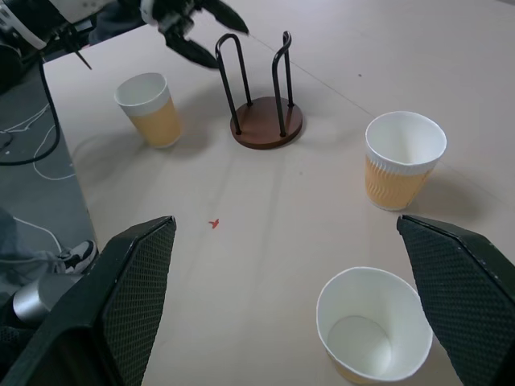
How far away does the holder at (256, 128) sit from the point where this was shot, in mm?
~442 mm
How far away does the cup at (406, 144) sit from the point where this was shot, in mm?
~329 mm
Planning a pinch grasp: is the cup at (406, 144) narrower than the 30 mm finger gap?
nope
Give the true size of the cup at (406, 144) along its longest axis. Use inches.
~3.9 in
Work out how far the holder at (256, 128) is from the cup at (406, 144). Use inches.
~7.7 in
